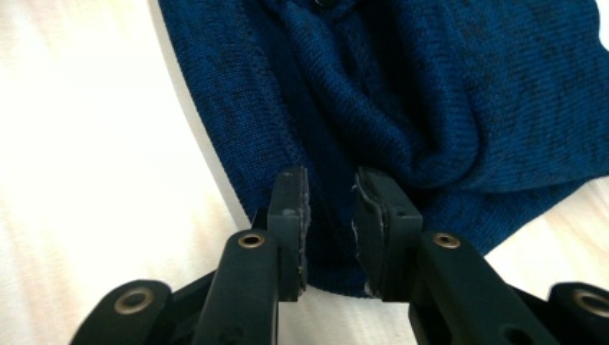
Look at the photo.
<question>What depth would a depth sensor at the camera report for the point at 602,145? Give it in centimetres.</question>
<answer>10.3</answer>
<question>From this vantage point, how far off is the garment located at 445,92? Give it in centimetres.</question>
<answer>8.9</answer>
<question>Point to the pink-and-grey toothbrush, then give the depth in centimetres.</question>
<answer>Not found</answer>
